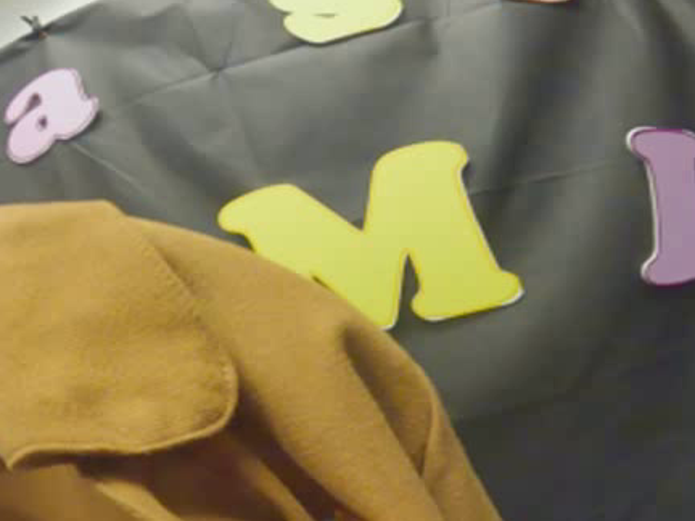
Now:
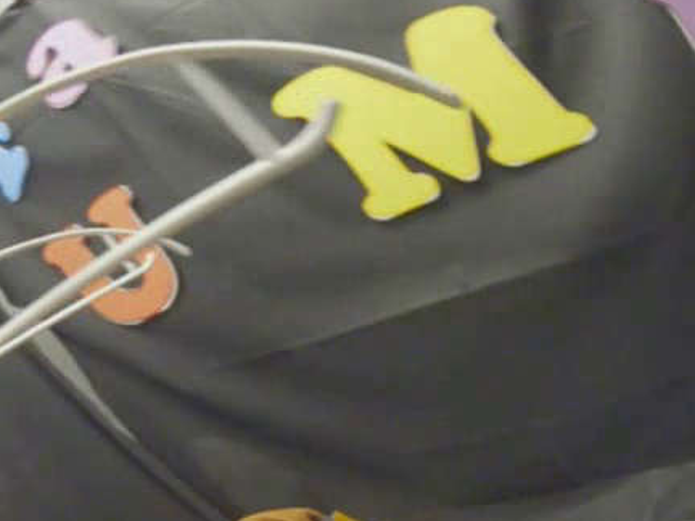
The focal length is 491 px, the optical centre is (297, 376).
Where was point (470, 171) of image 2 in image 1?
[388, 319]
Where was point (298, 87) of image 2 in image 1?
[250, 201]
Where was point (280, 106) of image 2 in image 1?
[226, 218]
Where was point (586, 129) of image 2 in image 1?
[513, 290]
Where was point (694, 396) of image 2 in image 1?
out of view
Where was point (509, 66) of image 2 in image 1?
[461, 214]
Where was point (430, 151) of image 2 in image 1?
[355, 292]
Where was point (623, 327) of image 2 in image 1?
[507, 480]
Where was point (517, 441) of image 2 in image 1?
out of view
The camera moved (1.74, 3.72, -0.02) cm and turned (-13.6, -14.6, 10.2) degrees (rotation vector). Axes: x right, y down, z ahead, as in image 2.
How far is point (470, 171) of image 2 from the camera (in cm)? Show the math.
Match in image 1: (388, 319)
Lens distortion: too large to triangulate
Depth ~ 55.2 cm
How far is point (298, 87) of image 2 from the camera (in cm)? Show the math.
Match in image 1: (250, 201)
Lens distortion: too large to triangulate
Depth ~ 53.9 cm
